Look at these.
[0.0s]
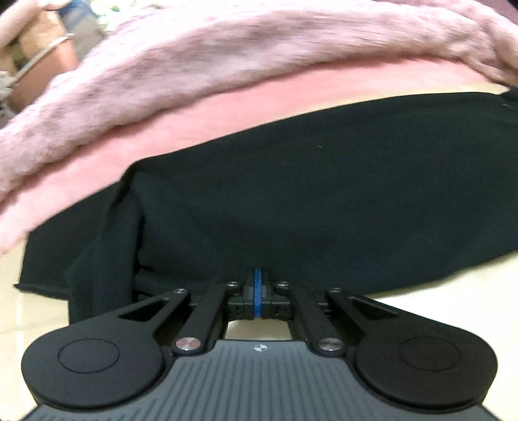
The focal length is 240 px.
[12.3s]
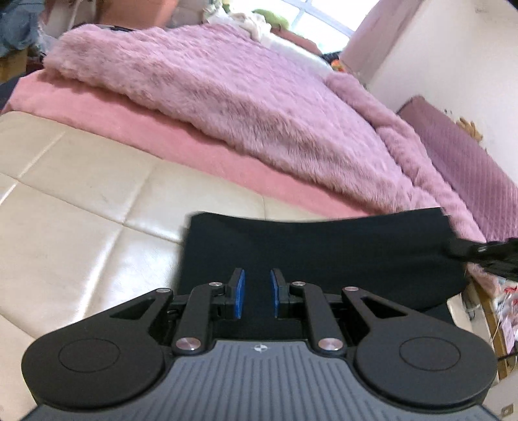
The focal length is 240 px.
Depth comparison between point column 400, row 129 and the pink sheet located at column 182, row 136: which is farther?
Point column 400, row 129.
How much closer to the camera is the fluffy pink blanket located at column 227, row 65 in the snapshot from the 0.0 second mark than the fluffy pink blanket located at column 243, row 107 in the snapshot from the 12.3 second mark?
4.9 inches.
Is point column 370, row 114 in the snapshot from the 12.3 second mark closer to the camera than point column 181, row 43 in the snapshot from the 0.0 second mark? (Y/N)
N.
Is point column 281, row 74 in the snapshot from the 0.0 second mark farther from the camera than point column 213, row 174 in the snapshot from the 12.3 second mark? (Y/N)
N.
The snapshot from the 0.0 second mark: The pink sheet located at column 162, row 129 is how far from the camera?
12.4 inches.
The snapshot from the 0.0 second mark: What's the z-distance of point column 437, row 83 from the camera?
11.8 inches.
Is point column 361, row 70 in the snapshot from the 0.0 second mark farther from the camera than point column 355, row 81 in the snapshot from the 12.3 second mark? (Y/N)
N.
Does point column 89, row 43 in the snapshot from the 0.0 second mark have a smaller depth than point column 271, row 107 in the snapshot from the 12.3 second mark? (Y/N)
N.
